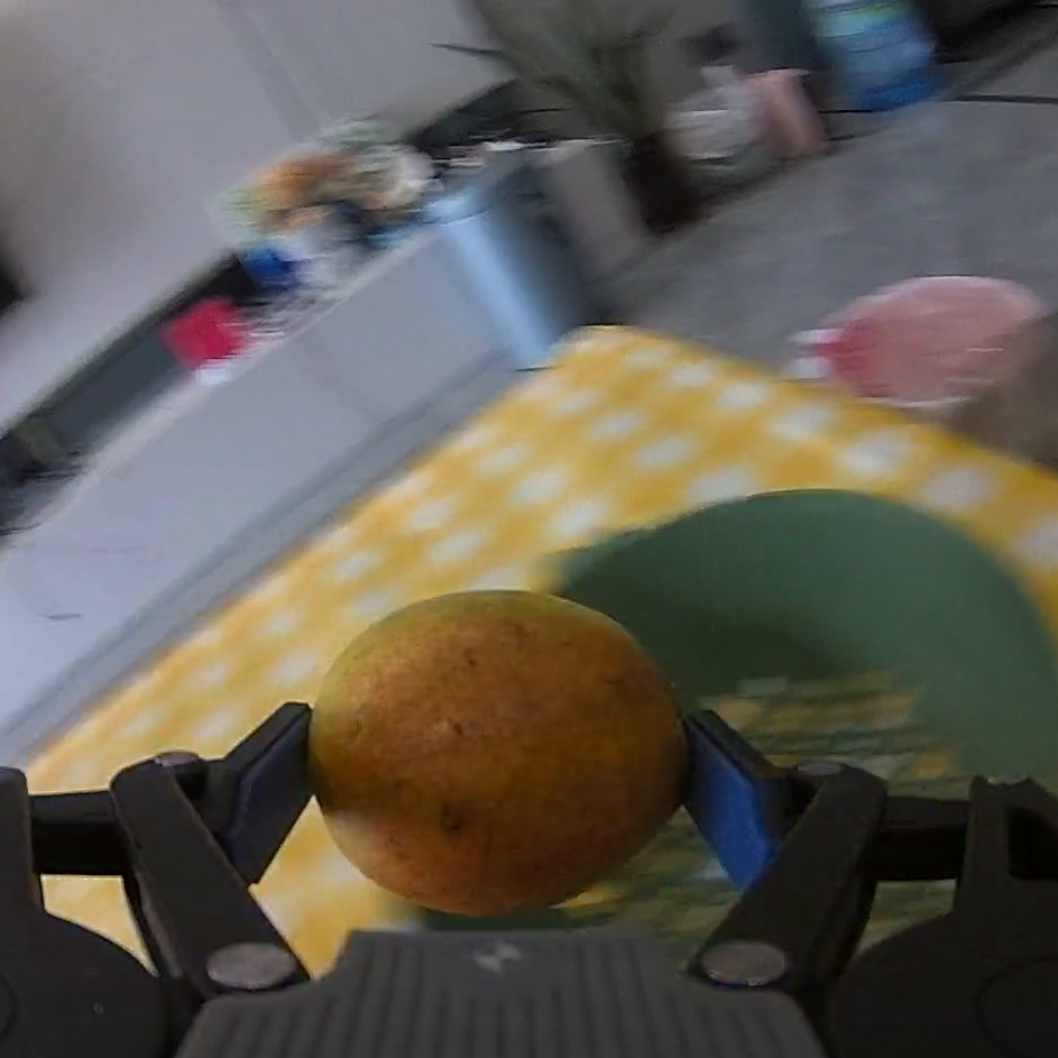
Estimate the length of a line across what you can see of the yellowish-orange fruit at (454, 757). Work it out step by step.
Real span ≈ 5.3 cm
Edge pixels: (312, 781), (680, 720)
Span in the image = √((680 − 312)² + (781 − 720)²) = 373 px
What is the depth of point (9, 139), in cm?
146.1
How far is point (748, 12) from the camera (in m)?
1.99
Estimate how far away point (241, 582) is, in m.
1.61
